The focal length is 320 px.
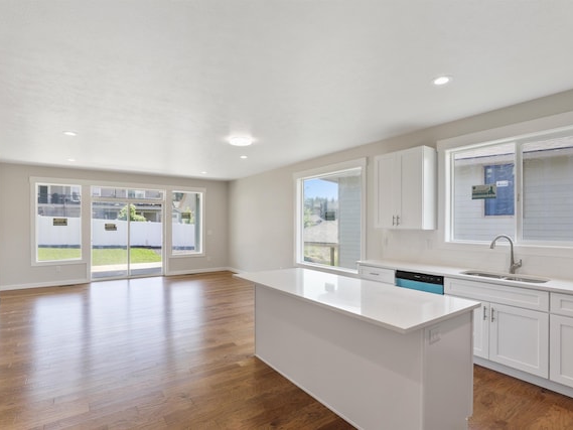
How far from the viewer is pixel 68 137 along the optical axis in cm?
452

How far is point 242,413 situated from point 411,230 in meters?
2.94

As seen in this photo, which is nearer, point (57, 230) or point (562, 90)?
point (562, 90)

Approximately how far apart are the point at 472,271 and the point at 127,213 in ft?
24.7

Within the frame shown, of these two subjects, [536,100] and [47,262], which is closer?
[536,100]

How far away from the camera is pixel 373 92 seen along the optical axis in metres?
2.94

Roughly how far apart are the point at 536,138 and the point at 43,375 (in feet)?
17.2

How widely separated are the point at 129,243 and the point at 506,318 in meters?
7.80

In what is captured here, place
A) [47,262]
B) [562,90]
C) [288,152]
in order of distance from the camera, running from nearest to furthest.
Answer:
1. [562,90]
2. [288,152]
3. [47,262]

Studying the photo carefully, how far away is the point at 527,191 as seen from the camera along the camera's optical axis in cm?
321

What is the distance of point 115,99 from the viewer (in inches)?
123

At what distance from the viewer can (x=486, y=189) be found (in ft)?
11.5

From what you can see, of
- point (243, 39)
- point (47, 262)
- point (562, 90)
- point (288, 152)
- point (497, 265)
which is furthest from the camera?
point (47, 262)

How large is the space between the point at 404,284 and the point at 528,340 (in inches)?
48.1

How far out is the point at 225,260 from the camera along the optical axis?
30.5 ft

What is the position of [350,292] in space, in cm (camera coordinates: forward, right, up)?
(247, 50, -60)

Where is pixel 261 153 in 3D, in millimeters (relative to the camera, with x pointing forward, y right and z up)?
(5547, -431, 1063)

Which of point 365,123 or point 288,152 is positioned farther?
point 288,152

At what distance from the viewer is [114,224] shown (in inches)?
308

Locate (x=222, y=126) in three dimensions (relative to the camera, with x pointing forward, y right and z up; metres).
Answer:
(3.98, -0.79, 1.10)

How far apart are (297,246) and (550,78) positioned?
473 cm

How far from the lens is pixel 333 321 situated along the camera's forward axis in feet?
7.87

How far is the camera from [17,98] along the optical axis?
3097 mm
